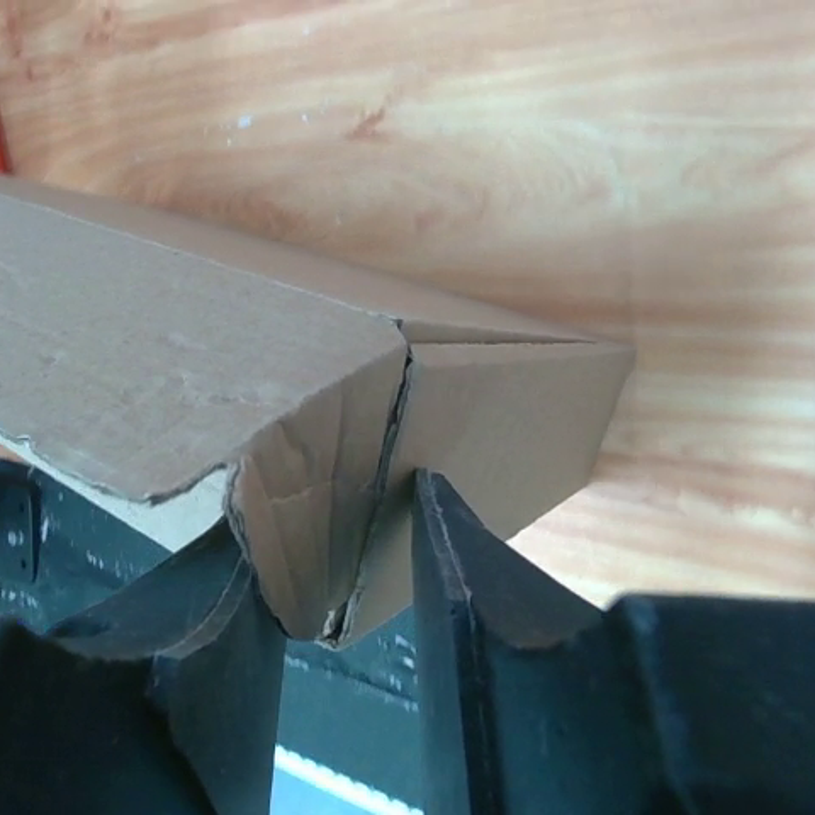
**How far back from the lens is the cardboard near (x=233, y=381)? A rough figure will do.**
12 cm.

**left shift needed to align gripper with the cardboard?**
Yep.

